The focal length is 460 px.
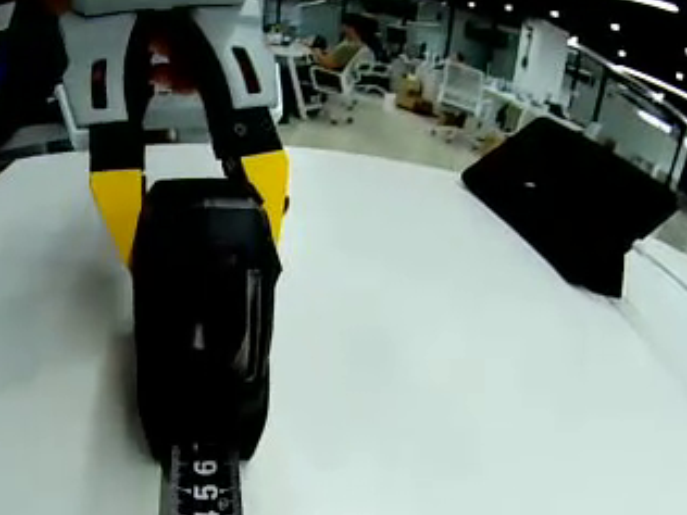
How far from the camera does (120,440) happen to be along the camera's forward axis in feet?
0.492

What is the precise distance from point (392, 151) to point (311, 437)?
331.6 centimetres

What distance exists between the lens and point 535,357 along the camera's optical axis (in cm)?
26.2

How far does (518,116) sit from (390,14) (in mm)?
2094

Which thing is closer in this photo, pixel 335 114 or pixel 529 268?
pixel 529 268

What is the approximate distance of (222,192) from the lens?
0.556ft

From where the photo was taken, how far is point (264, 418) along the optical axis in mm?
155

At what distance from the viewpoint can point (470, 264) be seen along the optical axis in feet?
1.147

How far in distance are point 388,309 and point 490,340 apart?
65mm

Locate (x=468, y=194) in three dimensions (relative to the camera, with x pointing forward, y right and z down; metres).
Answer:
(0.522, 0.146, -0.078)

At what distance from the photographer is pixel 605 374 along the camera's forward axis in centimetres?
26.8

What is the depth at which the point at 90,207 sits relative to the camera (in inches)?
13.30

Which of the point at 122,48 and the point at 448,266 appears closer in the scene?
the point at 122,48

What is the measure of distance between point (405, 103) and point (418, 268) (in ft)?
16.745

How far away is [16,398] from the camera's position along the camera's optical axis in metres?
0.154

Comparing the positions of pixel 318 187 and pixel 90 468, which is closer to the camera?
pixel 90 468

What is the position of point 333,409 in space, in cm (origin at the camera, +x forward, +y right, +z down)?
(18.9, -0.3, 6.4)

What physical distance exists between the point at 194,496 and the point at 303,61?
4.224m

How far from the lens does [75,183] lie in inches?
15.06

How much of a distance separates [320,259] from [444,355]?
0.105 m

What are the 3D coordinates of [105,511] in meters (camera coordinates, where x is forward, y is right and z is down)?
(0.121, -0.078, 0.084)

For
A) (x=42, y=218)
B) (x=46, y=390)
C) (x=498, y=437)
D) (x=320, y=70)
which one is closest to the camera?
(x=46, y=390)

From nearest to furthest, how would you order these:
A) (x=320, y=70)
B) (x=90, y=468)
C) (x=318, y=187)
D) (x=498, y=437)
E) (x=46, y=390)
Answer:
(x=90, y=468), (x=46, y=390), (x=498, y=437), (x=318, y=187), (x=320, y=70)
